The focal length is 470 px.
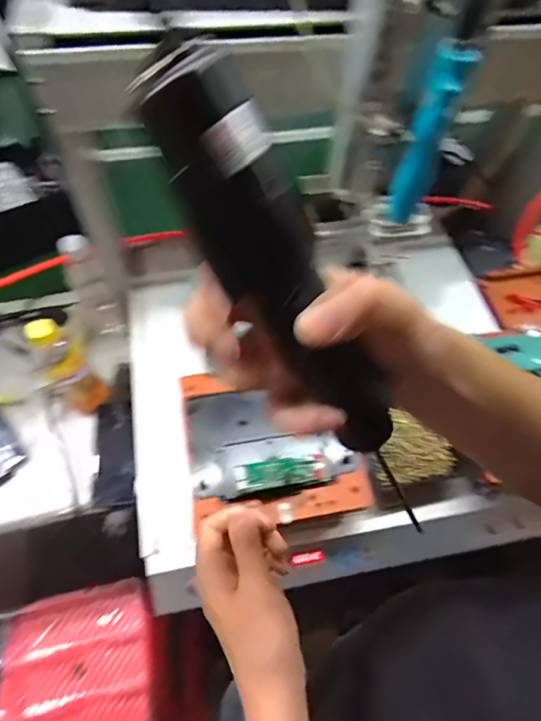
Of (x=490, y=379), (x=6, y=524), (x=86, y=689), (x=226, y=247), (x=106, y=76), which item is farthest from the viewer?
(x=86, y=689)

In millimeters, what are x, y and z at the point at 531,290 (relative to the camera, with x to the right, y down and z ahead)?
(415, -111, 739)

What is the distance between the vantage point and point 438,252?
74.8 centimetres

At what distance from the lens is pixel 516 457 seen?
336 mm

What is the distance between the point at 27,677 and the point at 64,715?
101 millimetres

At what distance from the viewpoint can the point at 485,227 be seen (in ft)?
2.552

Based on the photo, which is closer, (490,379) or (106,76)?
(490,379)

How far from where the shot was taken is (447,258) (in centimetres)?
75.8

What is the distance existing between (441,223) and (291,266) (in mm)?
703

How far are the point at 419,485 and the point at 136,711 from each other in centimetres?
66.8

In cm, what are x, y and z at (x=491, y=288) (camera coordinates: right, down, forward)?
(35.2, -11.5, 74.0)

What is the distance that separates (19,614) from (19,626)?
2.1 centimetres

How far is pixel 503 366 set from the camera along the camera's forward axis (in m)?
0.315

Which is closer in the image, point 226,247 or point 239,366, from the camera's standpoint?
point 226,247

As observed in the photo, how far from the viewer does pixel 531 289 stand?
0.738 meters

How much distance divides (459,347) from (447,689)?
22.9 centimetres

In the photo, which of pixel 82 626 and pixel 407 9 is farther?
pixel 82 626

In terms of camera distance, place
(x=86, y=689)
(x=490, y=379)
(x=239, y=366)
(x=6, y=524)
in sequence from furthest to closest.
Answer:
1. (x=86, y=689)
2. (x=6, y=524)
3. (x=490, y=379)
4. (x=239, y=366)

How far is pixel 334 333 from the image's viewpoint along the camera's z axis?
7.53 inches

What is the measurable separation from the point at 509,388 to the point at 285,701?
254mm

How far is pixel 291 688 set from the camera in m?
0.306

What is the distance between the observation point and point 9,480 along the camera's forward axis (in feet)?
2.427

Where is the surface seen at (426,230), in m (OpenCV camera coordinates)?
(0.171, -0.142, 0.510)
